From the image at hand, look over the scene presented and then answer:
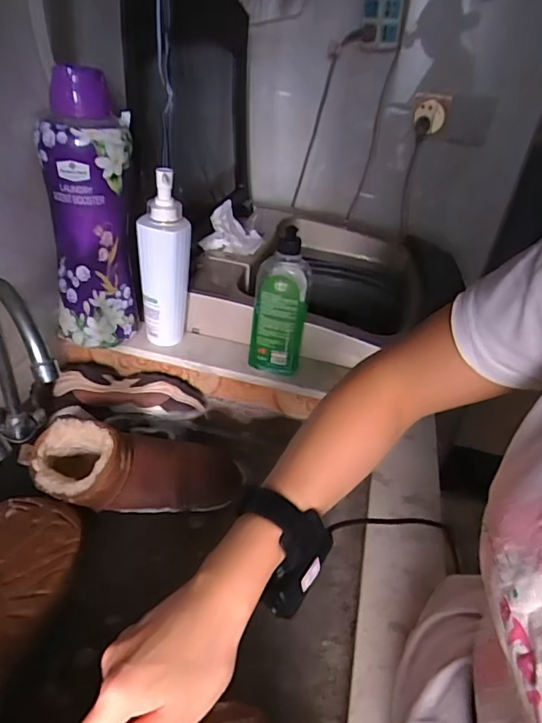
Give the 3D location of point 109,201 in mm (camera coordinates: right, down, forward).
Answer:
(-205, -203, 626)

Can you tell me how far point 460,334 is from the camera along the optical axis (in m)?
0.32

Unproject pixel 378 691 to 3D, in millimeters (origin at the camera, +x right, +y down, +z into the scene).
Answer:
(83, 255, 381)

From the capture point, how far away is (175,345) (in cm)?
76.6

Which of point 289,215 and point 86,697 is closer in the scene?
point 86,697

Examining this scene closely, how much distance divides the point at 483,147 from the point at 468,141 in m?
0.05

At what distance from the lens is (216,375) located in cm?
74.6

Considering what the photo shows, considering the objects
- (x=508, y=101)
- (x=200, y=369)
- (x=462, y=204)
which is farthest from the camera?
(x=462, y=204)

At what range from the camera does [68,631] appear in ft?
1.47

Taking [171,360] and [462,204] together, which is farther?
[462,204]

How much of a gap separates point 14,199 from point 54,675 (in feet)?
1.70

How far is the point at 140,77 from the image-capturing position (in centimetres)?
72.9

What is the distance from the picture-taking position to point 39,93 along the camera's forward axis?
59.8 centimetres

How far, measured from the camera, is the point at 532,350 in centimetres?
27.5

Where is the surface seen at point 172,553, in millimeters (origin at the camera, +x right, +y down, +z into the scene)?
(-109, 212, 545)

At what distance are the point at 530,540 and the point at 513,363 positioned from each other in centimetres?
10.5

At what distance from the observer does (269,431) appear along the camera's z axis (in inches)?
28.69

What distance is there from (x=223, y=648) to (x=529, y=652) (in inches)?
6.71

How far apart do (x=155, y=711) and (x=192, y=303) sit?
0.60 m

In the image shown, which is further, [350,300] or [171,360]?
[350,300]

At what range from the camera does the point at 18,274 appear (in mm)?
667

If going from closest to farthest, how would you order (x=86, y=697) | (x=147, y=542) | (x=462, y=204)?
(x=86, y=697), (x=147, y=542), (x=462, y=204)

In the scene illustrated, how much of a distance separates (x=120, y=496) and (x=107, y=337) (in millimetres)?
251
